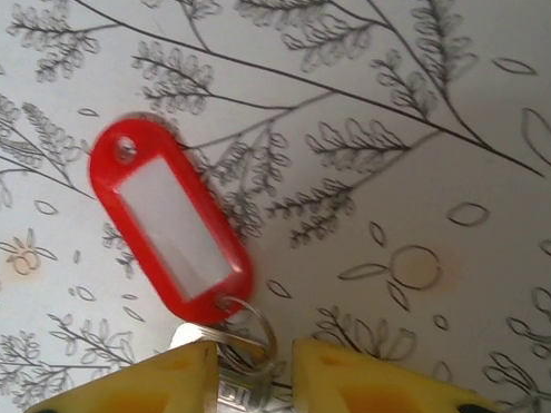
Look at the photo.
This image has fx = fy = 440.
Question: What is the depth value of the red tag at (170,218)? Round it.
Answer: About 10 cm.

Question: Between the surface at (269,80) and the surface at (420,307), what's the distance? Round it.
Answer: About 5 cm.

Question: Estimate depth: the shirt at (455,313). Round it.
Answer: The camera can't see the shirt from here.

